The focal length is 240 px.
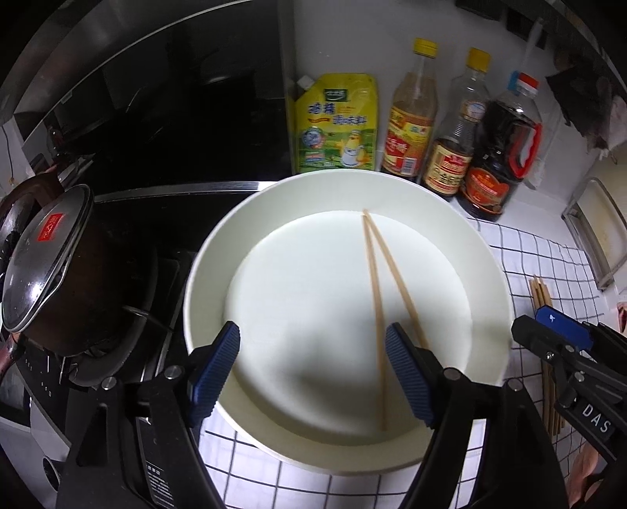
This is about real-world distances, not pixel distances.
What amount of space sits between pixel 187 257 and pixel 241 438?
23.2 centimetres

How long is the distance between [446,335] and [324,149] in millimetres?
309

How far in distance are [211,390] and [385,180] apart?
0.262m

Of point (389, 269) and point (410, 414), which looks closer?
point (410, 414)

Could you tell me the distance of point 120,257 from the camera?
208 mm

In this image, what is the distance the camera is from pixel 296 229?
0.283 meters

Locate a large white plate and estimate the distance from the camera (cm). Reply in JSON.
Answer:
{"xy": [219, 274], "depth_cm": 22.4}

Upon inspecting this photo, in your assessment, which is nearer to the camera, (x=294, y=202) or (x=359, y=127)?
(x=294, y=202)

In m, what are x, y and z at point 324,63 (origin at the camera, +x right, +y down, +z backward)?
(0.017, -0.292, -0.260)

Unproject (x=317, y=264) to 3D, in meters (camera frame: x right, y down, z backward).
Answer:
(0.005, 0.002, -0.256)

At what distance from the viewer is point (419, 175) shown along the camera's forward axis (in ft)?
1.095

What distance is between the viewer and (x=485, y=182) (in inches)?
10.94

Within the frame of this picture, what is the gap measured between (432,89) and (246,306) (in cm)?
34.8

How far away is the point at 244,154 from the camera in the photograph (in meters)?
0.325

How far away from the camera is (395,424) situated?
0.162 meters

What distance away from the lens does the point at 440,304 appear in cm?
22.5

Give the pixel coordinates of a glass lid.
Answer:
(42, 258)

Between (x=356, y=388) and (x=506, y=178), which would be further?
(x=506, y=178)

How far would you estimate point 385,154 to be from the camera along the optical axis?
0.323 m
